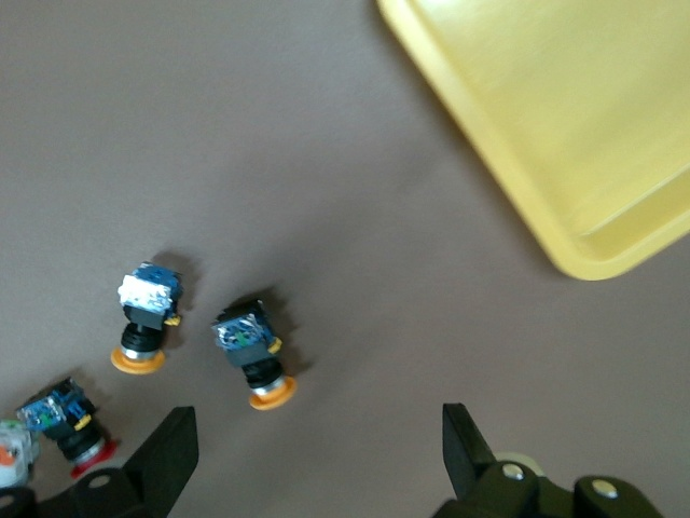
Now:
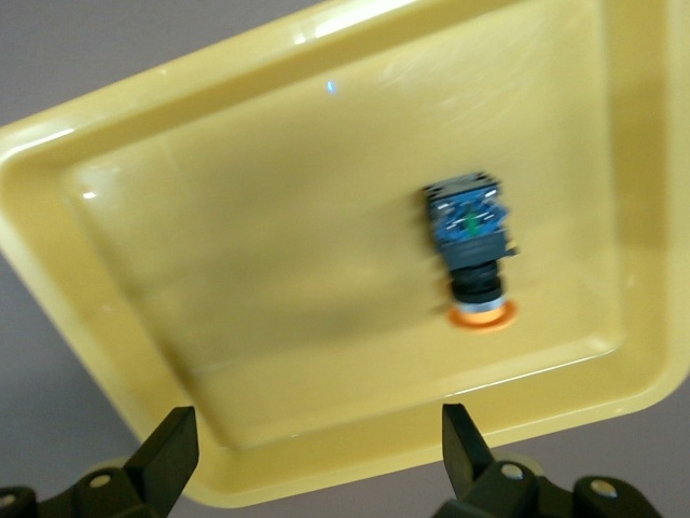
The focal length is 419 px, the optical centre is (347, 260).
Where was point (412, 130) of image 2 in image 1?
out of view
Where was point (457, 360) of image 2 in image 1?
out of view
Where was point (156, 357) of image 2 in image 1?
[509, 142]
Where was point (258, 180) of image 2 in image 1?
out of view
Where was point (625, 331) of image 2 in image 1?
out of view
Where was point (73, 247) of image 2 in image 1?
[437, 38]
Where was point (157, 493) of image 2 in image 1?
on the gripper
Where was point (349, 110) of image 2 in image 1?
out of view
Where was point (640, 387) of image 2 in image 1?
out of view
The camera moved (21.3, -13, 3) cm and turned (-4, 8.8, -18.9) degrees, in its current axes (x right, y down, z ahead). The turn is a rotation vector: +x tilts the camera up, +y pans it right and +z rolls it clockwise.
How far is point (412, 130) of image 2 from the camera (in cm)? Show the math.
Match in image 1: out of view, so can't triangulate
Estimated depth: about 21.3 cm
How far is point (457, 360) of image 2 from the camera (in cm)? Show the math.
Match in image 1: out of view, so can't triangulate
Estimated depth: about 27.3 cm
